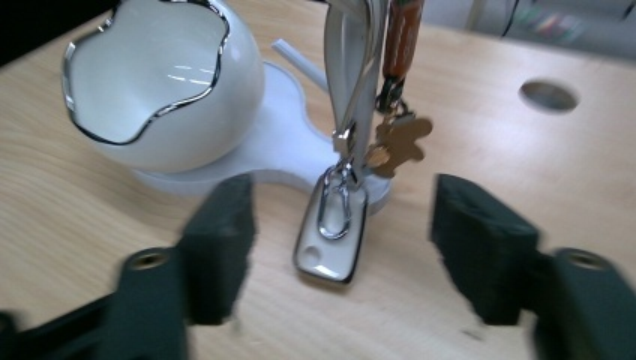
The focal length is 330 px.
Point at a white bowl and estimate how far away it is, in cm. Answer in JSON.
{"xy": [162, 78], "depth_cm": 26.8}
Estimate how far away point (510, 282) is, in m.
0.07
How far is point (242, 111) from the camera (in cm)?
21.4
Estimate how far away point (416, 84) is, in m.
0.33
